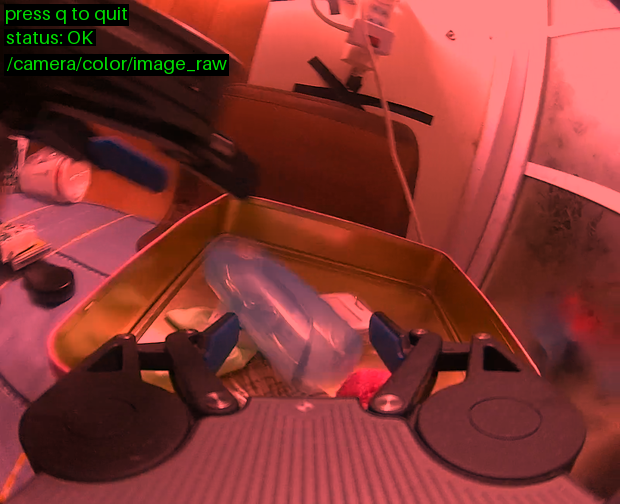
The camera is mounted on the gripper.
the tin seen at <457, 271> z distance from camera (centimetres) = 31.3
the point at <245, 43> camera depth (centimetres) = 37.6
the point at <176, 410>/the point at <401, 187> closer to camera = point at <176, 410>
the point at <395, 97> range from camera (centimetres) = 41.8
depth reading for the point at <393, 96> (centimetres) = 41.8
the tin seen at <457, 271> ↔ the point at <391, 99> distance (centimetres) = 30.0
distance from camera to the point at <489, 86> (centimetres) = 39.4
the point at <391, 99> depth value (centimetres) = 42.1
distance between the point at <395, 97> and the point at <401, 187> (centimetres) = 15.6
